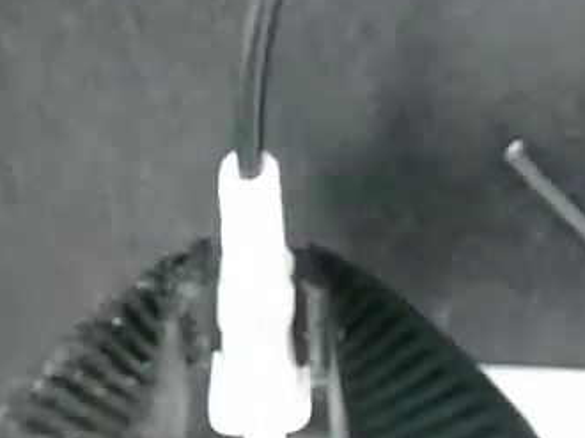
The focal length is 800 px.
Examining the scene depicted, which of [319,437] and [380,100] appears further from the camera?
[319,437]

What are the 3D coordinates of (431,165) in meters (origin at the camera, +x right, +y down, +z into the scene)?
(0.024, -0.009, 0.140)

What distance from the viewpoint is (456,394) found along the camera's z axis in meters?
0.099

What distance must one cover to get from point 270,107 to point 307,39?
14 mm

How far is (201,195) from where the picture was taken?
14.7 centimetres

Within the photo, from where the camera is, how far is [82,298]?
164 mm

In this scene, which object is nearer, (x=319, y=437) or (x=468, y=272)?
(x=468, y=272)

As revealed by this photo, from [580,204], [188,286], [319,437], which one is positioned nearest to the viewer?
[188,286]

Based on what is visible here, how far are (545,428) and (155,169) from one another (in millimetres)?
96

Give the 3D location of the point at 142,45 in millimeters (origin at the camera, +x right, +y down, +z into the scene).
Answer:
(-25, -28, 130)

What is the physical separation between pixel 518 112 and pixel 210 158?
0.054 m

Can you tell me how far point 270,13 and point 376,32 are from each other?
0.085 ft

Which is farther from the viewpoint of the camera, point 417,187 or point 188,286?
point 417,187

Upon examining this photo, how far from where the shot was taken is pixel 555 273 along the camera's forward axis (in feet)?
0.498

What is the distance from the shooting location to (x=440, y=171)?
0.141 meters

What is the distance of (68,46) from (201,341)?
2.09 inches

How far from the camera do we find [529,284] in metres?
0.154

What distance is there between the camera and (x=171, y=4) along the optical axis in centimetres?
12.6

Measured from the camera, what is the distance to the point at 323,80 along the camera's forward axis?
0.132m

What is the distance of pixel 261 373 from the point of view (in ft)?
0.410

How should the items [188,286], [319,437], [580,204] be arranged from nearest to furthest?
[188,286], [580,204], [319,437]

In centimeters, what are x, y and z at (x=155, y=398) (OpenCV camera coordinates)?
(-1.7, 2.2, 10.0)
